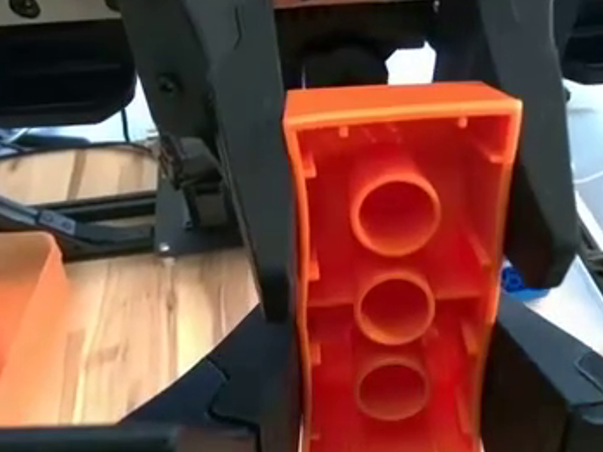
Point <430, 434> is 36.7 cm above the work surface.
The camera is 46.3 cm above the work surface.
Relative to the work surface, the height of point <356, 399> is 37.6 cm.
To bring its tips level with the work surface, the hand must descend 36.9 cm.
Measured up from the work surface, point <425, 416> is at 36.9 cm.
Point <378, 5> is 39.9 cm above the work surface.
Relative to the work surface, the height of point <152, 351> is 0.0 cm.
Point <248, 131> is 40.5 cm above the work surface.
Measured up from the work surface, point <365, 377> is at 37.6 cm.
